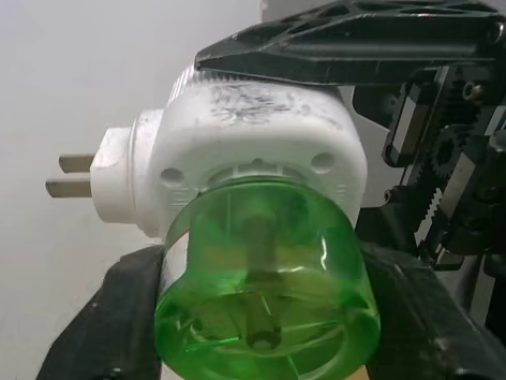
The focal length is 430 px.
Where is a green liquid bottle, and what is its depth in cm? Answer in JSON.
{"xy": [267, 312], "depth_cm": 7.2}
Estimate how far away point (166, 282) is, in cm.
7.5
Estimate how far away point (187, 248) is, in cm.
7.6
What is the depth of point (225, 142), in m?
0.08
